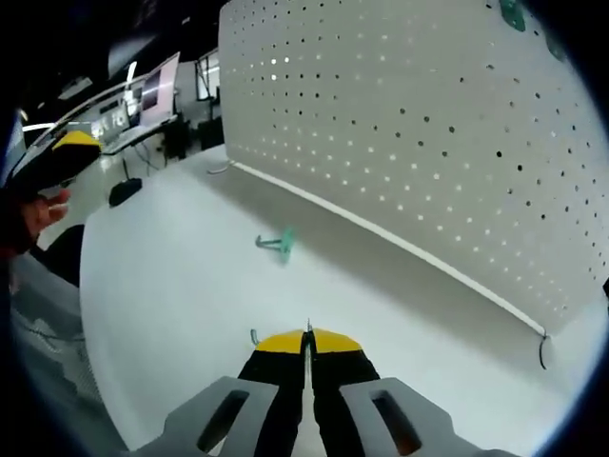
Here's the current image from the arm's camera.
How much farther off is the spot at pixel (169, 169) than the spot at pixel (221, 312)?
Options: 0.514 m | 0.238 m
Answer:
0.238 m
How much farther off is the spot at pixel (150, 229) than the spot at pixel (441, 120)?
Options: 0.109 m | 0.201 m
Answer:
0.109 m
What distance is the spot at pixel (366, 321) from the camera at?
Options: 0.039 m | 0.080 m | 0.337 m | 0.164 m
Answer:
0.164 m
